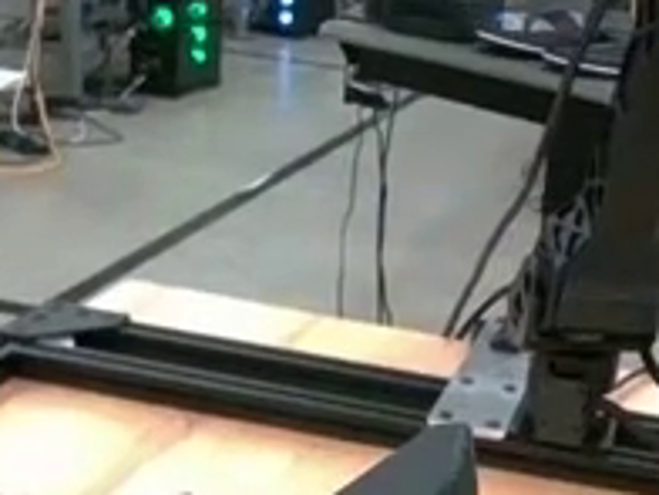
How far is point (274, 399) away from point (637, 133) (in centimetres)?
30.2

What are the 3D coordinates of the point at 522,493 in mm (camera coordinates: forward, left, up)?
(641, -115, -147)

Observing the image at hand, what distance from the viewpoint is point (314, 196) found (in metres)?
3.976

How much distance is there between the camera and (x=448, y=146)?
4.591 m

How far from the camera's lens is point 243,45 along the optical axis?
6.221 m

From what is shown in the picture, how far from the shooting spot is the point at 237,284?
3.199m

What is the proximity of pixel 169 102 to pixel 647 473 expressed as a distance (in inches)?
183.06

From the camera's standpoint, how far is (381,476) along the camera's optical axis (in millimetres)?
93

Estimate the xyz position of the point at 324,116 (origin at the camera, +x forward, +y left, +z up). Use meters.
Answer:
(5.042, 0.002, 0.587)

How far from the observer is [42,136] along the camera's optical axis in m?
4.382

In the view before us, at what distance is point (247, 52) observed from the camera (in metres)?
6.113

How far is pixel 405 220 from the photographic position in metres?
3.723

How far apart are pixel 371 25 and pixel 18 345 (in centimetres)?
73.8

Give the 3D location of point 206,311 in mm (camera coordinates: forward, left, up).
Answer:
(861, 87, -48)

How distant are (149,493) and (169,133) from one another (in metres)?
4.163

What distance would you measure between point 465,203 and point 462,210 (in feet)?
0.288

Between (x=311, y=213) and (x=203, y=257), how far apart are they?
52.0cm

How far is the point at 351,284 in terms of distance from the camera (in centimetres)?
322.1
